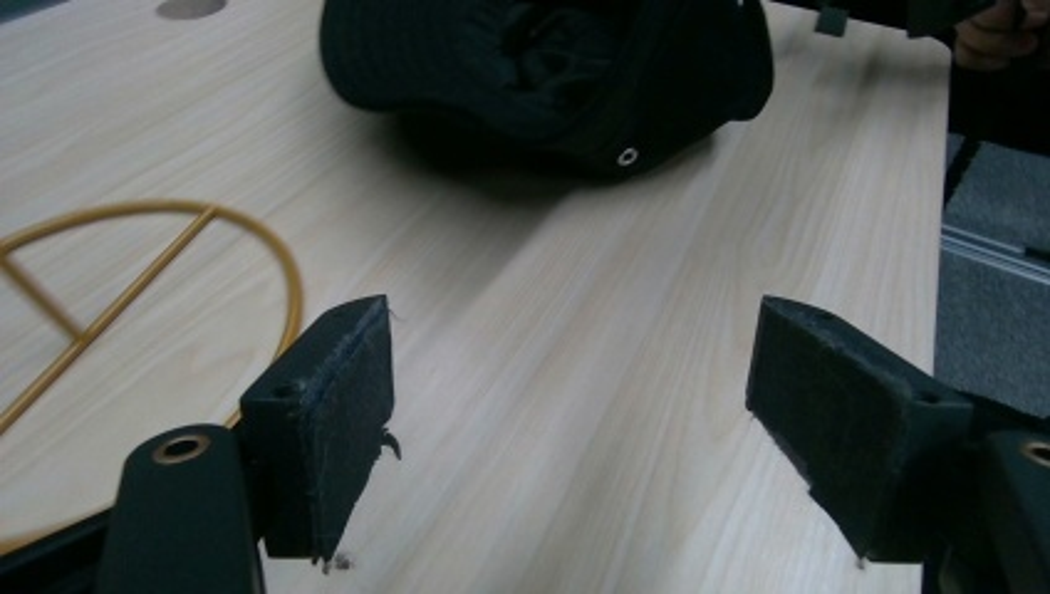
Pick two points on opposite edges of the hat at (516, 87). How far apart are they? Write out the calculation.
Real size ≈ 20.5 cm
Edge pixels: (335, 87), (771, 87)
Size in pixels = 771 - 335 = 436 px
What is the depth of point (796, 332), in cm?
8.8
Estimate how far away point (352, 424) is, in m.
0.081
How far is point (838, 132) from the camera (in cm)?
31.8
